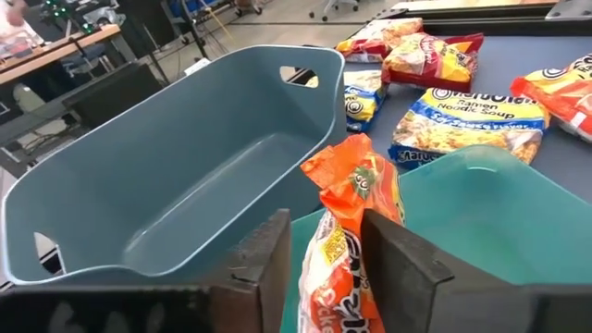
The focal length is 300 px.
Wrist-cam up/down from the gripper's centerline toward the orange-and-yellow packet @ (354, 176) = up
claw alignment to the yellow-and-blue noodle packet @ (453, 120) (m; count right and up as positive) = [+0.14, +0.00]
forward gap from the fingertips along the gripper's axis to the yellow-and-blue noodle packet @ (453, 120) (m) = 0.19
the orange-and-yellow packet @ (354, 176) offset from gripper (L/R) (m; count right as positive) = +0.01
